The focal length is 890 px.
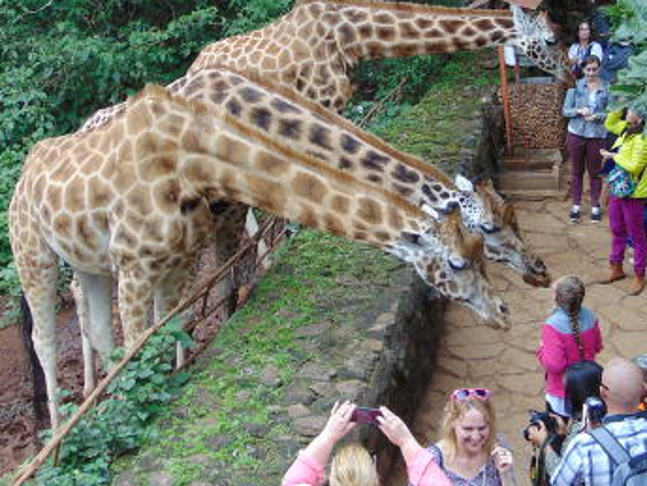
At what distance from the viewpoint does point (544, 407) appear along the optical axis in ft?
21.9

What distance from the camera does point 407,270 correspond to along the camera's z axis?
720cm

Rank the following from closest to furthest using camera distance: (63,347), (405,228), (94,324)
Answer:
1. (405,228)
2. (94,324)
3. (63,347)

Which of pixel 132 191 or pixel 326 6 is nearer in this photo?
pixel 132 191

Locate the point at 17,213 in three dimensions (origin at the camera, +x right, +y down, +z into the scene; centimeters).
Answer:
(-238, -23, 695)

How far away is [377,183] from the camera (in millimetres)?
5908

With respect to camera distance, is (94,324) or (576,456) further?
(94,324)

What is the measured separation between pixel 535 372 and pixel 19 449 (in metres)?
4.29

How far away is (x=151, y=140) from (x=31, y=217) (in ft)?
4.40

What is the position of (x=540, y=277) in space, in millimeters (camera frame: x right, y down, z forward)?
(1547, 240, 6401)

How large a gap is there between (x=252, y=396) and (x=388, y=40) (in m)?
5.00

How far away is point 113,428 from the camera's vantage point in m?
5.24

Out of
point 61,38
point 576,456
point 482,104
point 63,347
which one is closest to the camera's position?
point 576,456

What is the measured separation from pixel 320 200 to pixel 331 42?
12.5ft

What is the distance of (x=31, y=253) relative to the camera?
6871 mm

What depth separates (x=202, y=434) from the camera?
522 cm

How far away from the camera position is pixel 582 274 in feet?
29.2

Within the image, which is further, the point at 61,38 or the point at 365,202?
the point at 61,38

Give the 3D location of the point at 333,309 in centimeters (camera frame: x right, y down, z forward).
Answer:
(8, 49, 672)

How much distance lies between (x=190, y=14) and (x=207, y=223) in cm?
885

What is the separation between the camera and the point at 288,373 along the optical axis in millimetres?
5814

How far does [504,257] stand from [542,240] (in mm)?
3641

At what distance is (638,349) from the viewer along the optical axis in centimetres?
740
